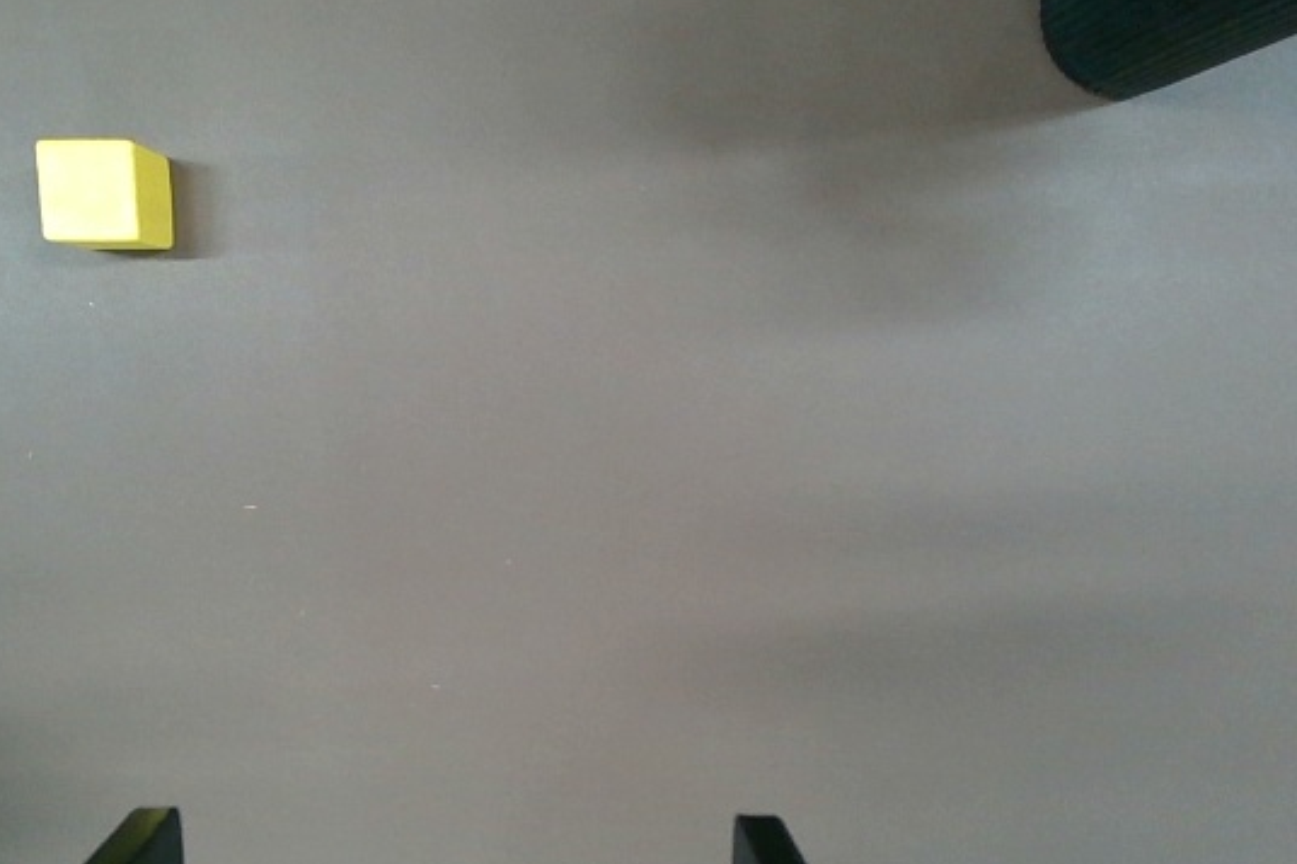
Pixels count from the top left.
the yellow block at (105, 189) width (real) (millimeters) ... 64
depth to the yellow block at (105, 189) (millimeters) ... 466
